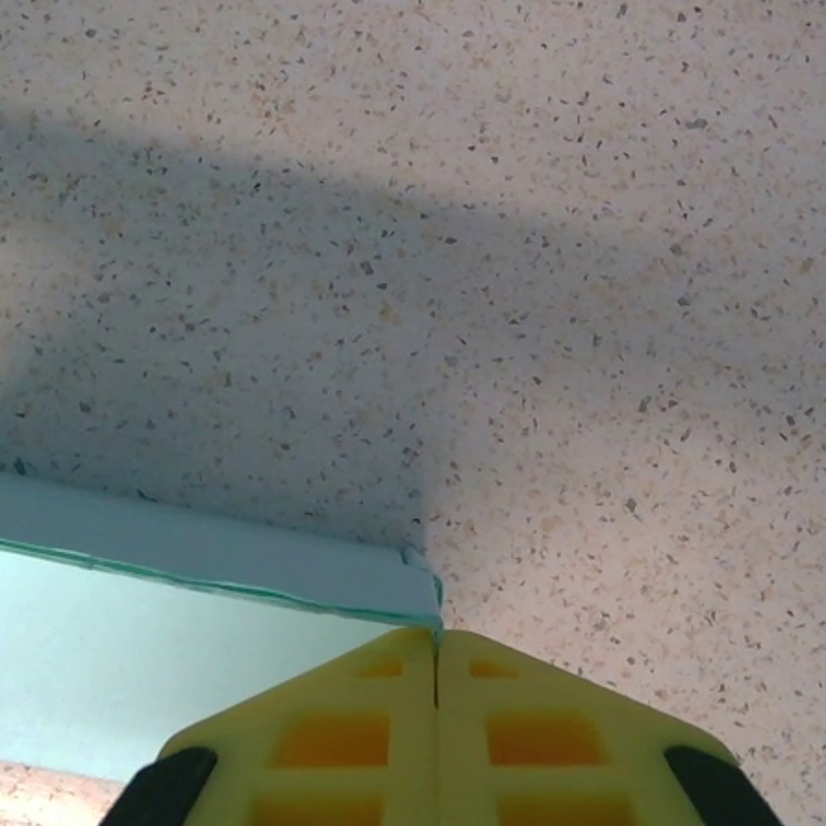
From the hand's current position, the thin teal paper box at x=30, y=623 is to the left.
